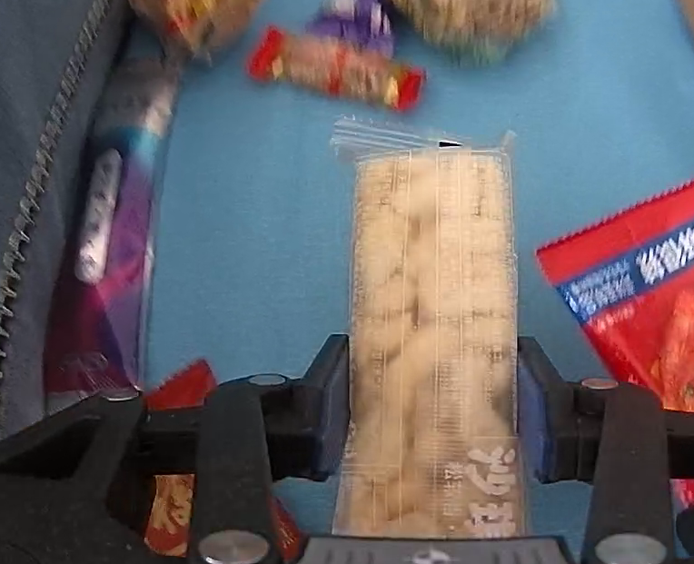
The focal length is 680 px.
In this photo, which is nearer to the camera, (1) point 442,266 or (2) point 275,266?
(1) point 442,266

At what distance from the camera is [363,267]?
0.152m

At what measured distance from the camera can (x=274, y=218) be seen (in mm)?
239

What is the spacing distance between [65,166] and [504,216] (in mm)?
153

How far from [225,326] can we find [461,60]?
0.155 meters

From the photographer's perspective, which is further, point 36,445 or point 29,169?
point 29,169

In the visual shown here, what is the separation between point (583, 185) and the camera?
0.843ft

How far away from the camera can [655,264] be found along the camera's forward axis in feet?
0.550

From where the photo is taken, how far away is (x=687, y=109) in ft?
0.948

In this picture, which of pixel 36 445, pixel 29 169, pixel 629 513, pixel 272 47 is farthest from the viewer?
pixel 272 47

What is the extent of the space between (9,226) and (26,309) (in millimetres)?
25

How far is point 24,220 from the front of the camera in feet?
0.607

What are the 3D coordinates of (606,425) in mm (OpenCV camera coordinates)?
(36, 21, 89)

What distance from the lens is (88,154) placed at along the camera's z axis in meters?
0.243

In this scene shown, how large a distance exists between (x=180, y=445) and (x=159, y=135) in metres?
0.181

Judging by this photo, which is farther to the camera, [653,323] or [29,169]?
[29,169]

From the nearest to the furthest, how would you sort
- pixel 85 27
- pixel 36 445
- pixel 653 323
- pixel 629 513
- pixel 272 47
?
pixel 629 513 → pixel 36 445 → pixel 653 323 → pixel 85 27 → pixel 272 47

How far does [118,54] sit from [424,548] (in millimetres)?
267

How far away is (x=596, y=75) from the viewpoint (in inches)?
11.37

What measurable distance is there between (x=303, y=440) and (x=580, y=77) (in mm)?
248

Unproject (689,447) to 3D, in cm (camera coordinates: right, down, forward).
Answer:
(4.9, 2.6, 8.8)

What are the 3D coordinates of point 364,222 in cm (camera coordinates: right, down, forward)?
(0.4, -1.4, 15.6)

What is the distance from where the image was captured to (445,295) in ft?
0.483
